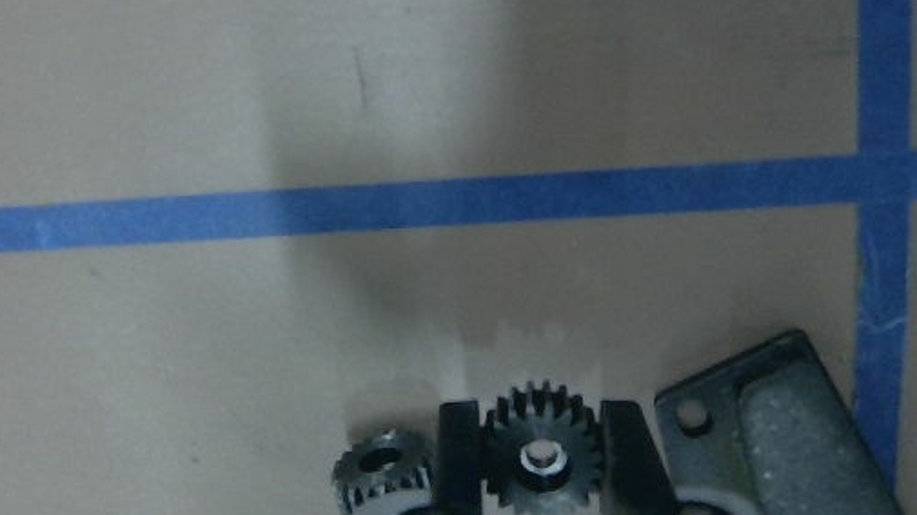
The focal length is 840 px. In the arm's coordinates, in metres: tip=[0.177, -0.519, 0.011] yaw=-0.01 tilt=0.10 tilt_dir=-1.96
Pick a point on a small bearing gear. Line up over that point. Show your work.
Small bearing gear: pixel (543, 452)
Spot straight below the gripper: (538, 453)
Offset right in the image: about 0.001 m
Offset up in the image: about 0.006 m
Image right, in the arm's axes = (cos(yaw), sin(yaw)) = (cos(-0.01), sin(-0.01)) = (1.000, -0.010)
Image up, in the arm's axes = (-sin(yaw), cos(yaw)) = (0.010, 1.000)
Move = offset right * image right + offset up * image up = 0.001 * (1.000, -0.010) + 0.006 * (0.010, 1.000) = (0.001, 0.006) m
Goal = tip + move = (0.177, -0.519) + (0.001, 0.006) = (0.178, -0.513) m
Length of the move = sqrt(0.001^2 + 0.006^2) = 0.006 m
Lined up already (within 0.02 m)? 0.006 < 0.02, so yes
